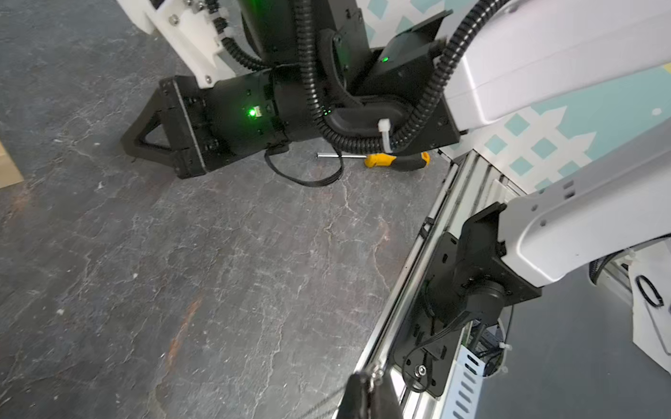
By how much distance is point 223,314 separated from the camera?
1.015ft

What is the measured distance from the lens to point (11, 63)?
0.36 m

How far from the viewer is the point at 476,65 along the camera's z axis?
17.0 cm

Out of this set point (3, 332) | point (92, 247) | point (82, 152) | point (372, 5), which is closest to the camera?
point (3, 332)

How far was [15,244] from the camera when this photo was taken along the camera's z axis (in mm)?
285

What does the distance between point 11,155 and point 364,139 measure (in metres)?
0.33

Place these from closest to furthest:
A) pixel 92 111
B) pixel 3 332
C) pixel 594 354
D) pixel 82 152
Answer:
1. pixel 3 332
2. pixel 82 152
3. pixel 92 111
4. pixel 594 354

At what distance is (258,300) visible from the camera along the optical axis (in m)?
0.33

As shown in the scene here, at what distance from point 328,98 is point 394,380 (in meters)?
0.28

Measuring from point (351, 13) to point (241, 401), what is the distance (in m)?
0.30

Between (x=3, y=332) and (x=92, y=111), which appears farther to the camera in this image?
(x=92, y=111)

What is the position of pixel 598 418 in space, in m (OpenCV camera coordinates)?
(0.352, 0.263, 0.392)

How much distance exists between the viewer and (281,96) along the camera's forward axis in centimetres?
23.7

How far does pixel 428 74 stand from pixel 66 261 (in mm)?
322

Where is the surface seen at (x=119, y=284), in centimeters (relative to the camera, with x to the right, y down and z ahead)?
(-18.6, 6.1, 29.5)

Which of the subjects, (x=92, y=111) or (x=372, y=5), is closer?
(x=92, y=111)

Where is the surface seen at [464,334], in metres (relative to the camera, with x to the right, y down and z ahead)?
(0.165, 0.148, 0.388)

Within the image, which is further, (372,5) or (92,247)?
(372,5)

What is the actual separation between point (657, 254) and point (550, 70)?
78.2cm

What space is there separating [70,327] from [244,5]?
10.38 inches

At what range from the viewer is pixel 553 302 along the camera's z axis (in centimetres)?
46.5

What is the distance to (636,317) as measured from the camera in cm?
51.8

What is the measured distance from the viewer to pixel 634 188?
191mm
